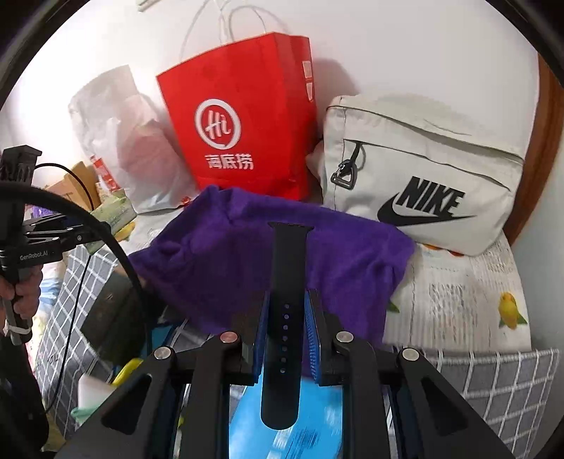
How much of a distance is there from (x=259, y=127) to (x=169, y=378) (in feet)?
0.936

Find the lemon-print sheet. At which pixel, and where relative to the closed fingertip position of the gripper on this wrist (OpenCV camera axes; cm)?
(458, 300), offset (22.2, 4.2, 7.9)

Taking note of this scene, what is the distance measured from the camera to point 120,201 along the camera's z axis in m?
0.181

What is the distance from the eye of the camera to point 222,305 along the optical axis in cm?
24.6

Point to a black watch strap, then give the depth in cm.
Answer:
(286, 282), 12.1 cm

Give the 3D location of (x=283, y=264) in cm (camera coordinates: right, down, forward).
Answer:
(-0.2, 1.4, 12.7)

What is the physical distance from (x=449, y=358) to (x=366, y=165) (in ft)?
0.815

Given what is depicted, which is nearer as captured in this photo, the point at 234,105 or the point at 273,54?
the point at 273,54

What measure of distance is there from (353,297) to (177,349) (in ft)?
0.719

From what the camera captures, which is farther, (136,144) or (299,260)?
(136,144)

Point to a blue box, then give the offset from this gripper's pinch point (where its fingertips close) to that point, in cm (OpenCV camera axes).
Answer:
(319, 415), offset (2.3, 8.9, -1.3)

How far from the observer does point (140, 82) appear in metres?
0.333

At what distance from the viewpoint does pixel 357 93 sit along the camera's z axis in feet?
0.965

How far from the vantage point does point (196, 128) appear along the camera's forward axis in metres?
0.295

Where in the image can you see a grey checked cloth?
[494,388]

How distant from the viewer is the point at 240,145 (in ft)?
0.959

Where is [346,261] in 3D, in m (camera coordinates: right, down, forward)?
(0.076, 0.027, 0.270)

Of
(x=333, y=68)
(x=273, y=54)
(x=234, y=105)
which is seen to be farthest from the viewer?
(x=333, y=68)

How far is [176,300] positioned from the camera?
0.738 feet

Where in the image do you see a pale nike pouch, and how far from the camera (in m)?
(423, 170), 0.218 m

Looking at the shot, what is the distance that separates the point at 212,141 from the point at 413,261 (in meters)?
0.347

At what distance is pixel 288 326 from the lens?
10.8cm
